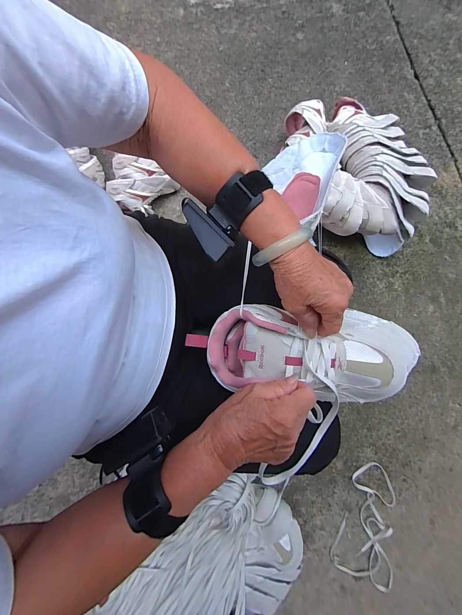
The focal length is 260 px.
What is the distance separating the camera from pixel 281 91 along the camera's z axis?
92.3 centimetres

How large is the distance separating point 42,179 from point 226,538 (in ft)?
2.296

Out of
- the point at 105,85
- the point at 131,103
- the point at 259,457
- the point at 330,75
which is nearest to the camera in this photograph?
the point at 105,85

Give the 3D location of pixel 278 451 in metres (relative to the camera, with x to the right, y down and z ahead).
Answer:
(0.046, 0.132, 0.250)

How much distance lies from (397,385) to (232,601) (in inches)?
24.10

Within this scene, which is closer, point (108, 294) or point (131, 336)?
point (108, 294)

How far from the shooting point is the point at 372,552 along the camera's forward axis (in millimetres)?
705

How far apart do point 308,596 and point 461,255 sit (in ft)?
3.465

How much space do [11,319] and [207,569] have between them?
677mm

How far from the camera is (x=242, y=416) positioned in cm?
24.8

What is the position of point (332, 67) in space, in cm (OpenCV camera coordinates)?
(39.6, -93.2, 92.2)

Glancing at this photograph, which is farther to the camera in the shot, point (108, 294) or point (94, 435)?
point (94, 435)

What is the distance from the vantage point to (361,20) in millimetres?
950

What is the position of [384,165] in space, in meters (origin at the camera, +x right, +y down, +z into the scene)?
(0.443, -0.410, 0.693)

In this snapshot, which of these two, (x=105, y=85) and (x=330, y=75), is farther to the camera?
(x=330, y=75)

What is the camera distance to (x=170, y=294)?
0.338m

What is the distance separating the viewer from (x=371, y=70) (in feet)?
2.994

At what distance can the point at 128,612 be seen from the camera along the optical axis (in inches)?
23.31

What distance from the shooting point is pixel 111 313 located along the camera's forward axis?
237mm

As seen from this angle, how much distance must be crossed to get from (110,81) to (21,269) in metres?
0.150

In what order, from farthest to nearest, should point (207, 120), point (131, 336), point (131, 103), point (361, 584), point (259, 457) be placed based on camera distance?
point (361, 584)
point (131, 336)
point (259, 457)
point (207, 120)
point (131, 103)

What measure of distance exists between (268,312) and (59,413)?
0.232m

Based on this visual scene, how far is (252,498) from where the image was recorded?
58.9 cm
